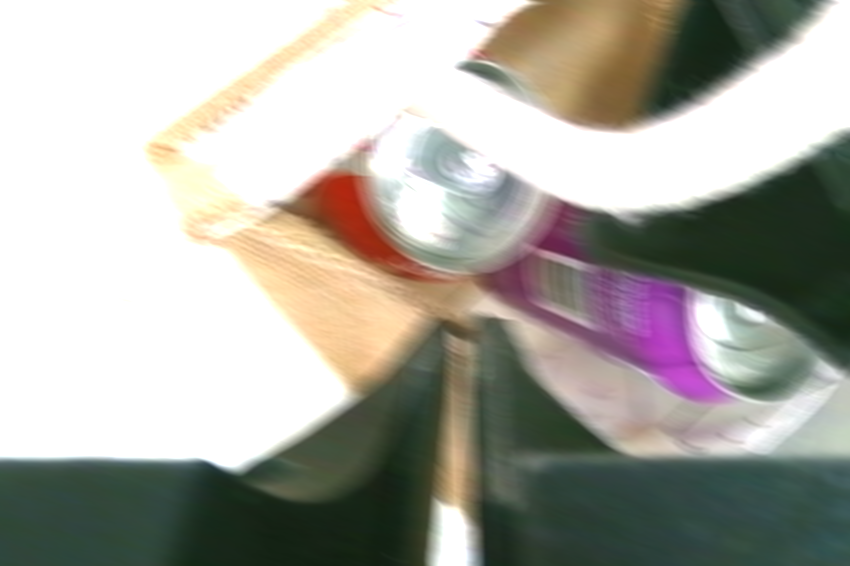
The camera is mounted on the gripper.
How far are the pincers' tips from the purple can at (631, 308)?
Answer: That's about 0.052 m.
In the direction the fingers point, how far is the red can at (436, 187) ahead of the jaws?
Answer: Looks like 0.044 m.
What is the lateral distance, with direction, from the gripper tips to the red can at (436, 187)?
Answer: 0.007 m left, roughly.
